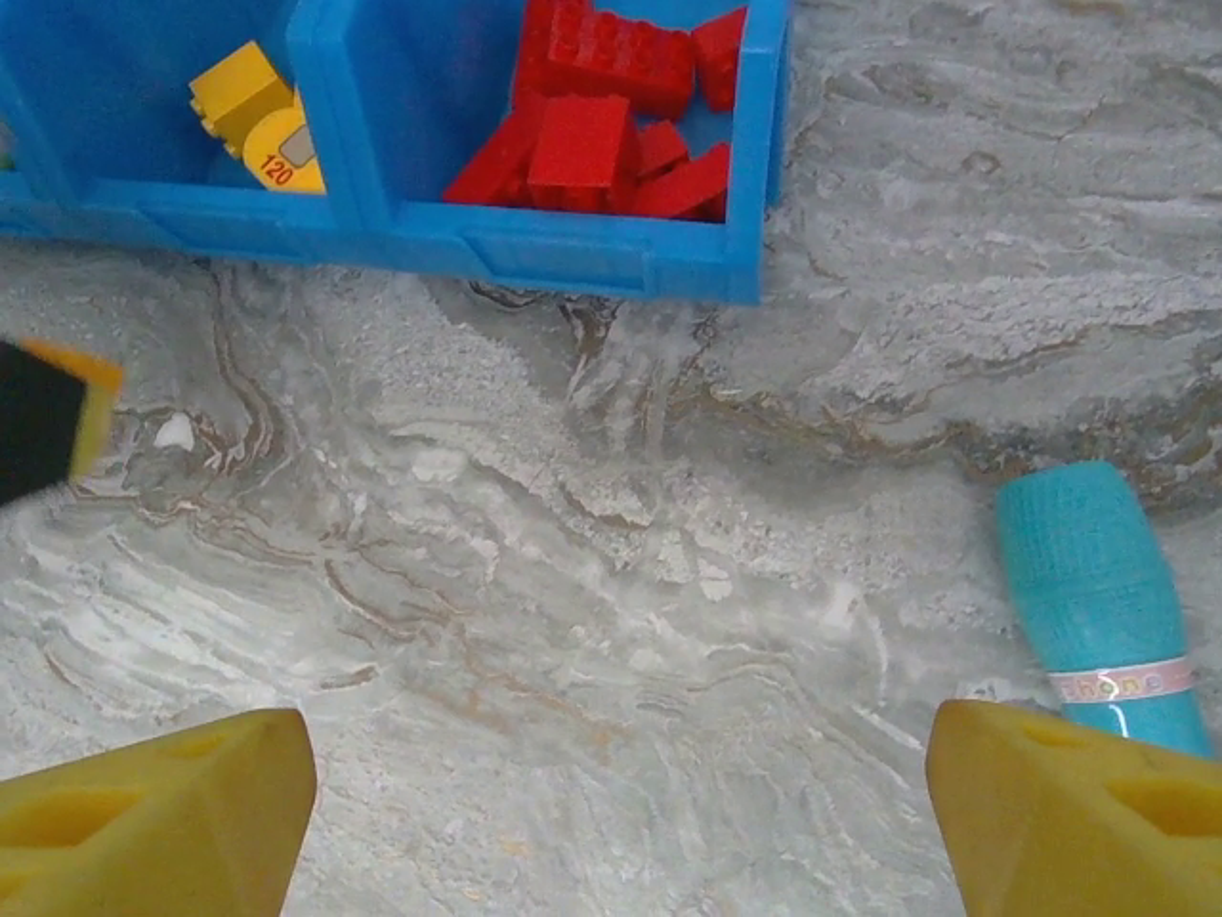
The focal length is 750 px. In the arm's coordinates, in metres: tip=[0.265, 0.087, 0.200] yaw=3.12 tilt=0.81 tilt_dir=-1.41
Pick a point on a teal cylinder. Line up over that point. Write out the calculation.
Teal cylinder: pixel (1098, 593)
Where the gripper would land: (718, 732)
Gap right in the picture ≈ 0.117 m
Gap up in the picture ≈ 0.037 m
Picture right, in the arm's axes = (cos(yaw), sin(yaw)) = (cos(3.12), sin(3.12)) = (-1.000, 0.022)
Picture up, in the arm's axes = (-sin(yaw), cos(yaw)) = (-0.022, -1.000)
Move = gap right × picture right + gap up × picture up = 0.117 × (-1.000, 0.022) + 0.037 × (-0.022, -1.000) = (-0.118, -0.034) m
Target = tip + move = (0.265, 0.087) + (-0.118, -0.034) = (0.147, 0.053) m
Length of the move = √((-0.118)² + (-0.034)²) = 0.123 m
Lined up to begin with (within 0.02 m)? 0.123 ≥ 0.02, so no
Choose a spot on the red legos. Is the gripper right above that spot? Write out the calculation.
Red legos: pixel (611, 115)
Where the gripper would land: (718, 732)
Gap right in the picture ≈ -0.020 m
Gap up in the picture ≈ 0.212 m
Picture right, in the arm's axes = (cos(yaw), sin(yaw)) = (cos(3.12), sin(3.12)) = (-1.000, 0.022)
Picture up, in the arm's axes = (-sin(yaw), cos(yaw)) = (-0.022, -1.000)
Move = gap right × picture right + gap up × picture up = -0.020 × (-1.000, 0.022) + 0.212 × (-0.022, -1.000) = (0.015, -0.212) m
Target = tip + move = (0.265, 0.087) + (0.015, -0.212) = (0.280, -0.125) m
Length of the move = √(0.015² + (-0.212)²) = 0.213 m
Lined up (within 0.02 m)? 0.213 ≥ 0.02, so no
